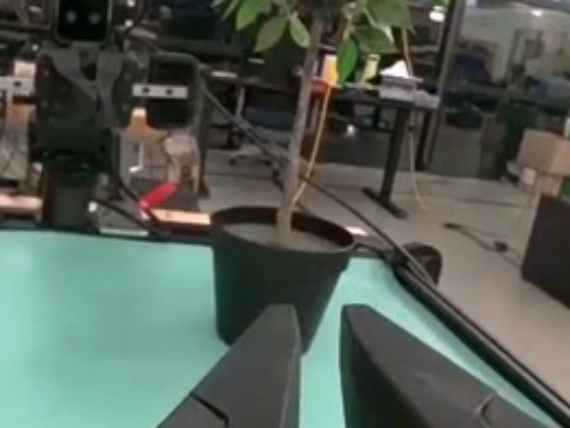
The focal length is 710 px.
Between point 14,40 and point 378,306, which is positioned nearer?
point 14,40

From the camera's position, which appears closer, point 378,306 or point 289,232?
point 289,232

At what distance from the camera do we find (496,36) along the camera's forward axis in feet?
15.967

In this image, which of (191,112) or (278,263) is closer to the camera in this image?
(278,263)

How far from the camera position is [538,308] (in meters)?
3.059

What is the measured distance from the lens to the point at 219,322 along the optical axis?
0.568m

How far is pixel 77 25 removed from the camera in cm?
56.4

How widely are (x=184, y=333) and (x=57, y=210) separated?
0.797 ft

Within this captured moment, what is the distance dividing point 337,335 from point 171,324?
0.141 m

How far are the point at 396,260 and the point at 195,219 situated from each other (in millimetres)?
229

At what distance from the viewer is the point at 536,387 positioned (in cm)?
56.2

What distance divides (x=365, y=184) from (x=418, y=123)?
26.36 inches

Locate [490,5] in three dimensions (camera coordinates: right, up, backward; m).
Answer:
(1.373, 1.399, -4.828)

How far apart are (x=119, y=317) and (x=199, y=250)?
0.192 m

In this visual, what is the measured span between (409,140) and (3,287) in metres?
4.313

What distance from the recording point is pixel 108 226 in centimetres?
75.2

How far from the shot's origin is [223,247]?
0.539m

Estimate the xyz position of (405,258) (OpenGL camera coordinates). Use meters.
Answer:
(0.132, -0.050, -0.794)

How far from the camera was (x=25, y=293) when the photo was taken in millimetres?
575

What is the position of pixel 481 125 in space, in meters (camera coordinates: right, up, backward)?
(1.356, 0.612, -4.981)

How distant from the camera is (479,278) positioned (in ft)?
10.898
